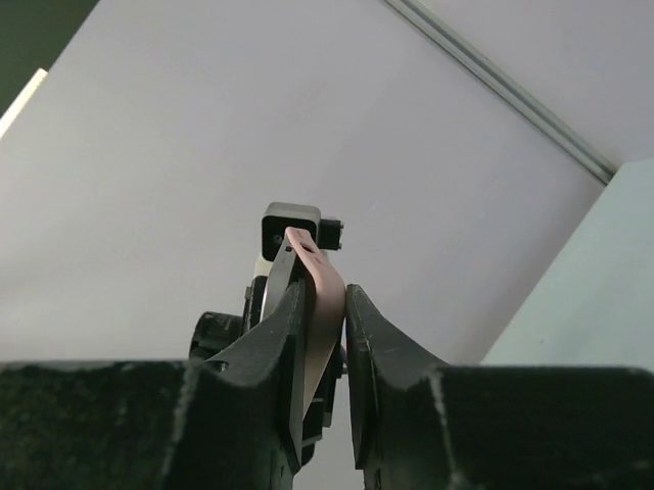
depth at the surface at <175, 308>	28.3 inches
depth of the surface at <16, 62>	27.9 inches
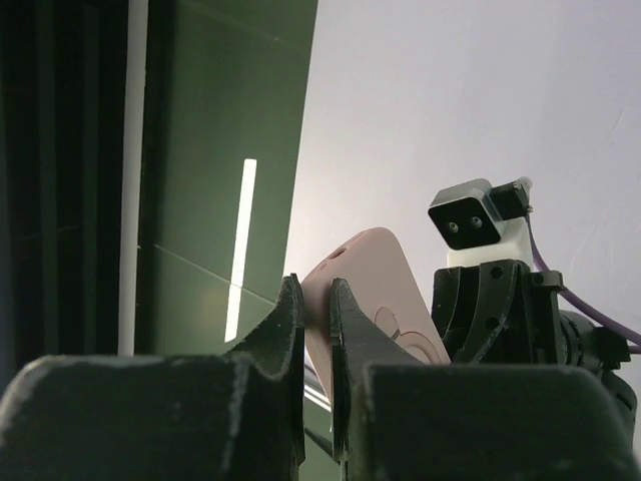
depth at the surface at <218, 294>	64.7 inches
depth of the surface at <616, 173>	22.4 inches
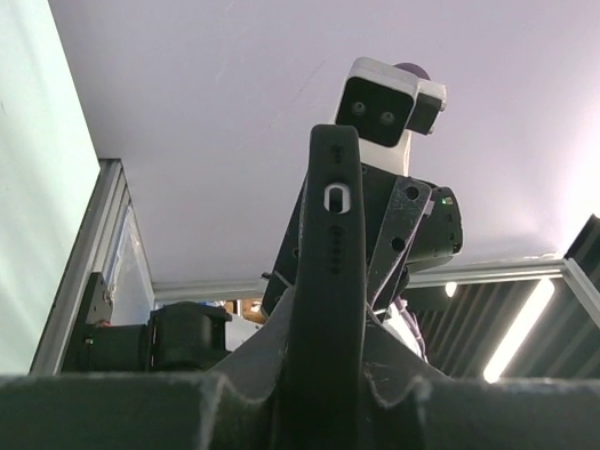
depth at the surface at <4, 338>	13.9 inches
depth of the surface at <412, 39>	24.8 inches
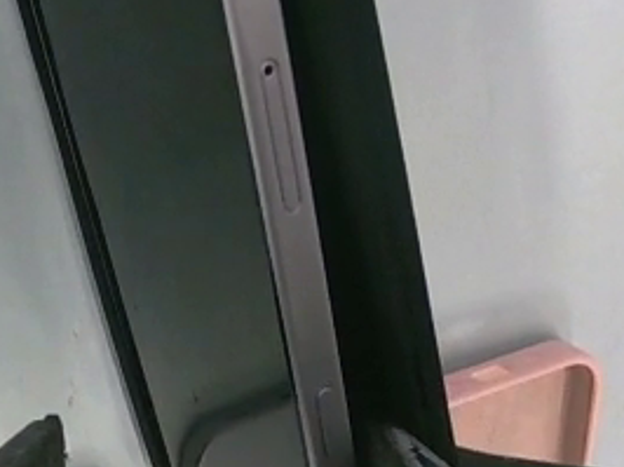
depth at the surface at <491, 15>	8.7 inches
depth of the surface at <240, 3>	4.2 inches
